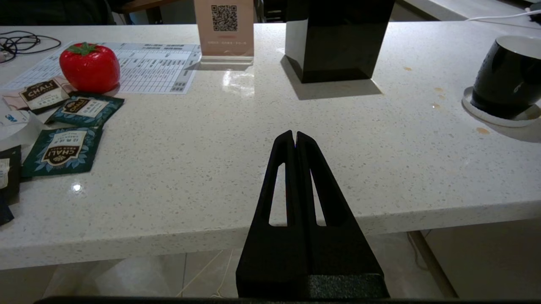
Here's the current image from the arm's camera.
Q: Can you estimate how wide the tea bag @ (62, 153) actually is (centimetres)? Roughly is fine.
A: 8 cm.
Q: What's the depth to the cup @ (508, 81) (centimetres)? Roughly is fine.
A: 37 cm.
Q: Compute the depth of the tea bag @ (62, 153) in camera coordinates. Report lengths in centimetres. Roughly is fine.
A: 33 cm.
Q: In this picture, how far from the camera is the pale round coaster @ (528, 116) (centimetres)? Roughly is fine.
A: 40 cm.
